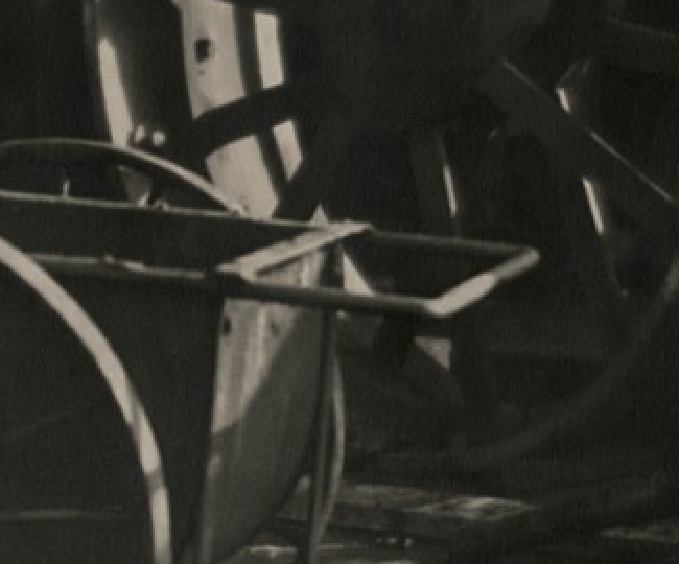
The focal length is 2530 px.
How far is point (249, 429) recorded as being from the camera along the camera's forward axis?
4.58 meters

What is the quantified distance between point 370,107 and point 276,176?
0.87 meters

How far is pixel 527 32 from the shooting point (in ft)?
20.6

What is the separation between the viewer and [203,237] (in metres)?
4.98

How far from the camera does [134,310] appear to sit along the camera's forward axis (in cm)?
441

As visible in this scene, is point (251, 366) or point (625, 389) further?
point (625, 389)

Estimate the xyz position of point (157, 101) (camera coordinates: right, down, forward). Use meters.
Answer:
(-0.51, -0.50, 7.06)

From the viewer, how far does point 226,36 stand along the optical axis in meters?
7.20

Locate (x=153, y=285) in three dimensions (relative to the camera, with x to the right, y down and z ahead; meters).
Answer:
(-0.32, 0.01, 4.32)

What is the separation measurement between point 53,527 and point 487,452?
1.62 metres

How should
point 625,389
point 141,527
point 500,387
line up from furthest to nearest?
point 500,387
point 625,389
point 141,527

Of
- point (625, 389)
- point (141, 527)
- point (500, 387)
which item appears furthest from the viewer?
point (500, 387)

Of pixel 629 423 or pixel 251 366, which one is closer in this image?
pixel 251 366

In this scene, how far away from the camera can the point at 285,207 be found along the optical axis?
6.69 metres

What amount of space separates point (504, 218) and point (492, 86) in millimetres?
909

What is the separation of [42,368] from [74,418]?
11cm

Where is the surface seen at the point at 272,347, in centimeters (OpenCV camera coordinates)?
(-12, 12, 461)

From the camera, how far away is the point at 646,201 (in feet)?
19.3

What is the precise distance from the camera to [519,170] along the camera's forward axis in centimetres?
705

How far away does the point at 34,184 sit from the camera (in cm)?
782

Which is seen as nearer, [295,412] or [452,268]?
[295,412]

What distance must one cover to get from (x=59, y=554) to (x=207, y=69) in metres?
2.83

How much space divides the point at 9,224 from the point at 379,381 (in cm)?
143
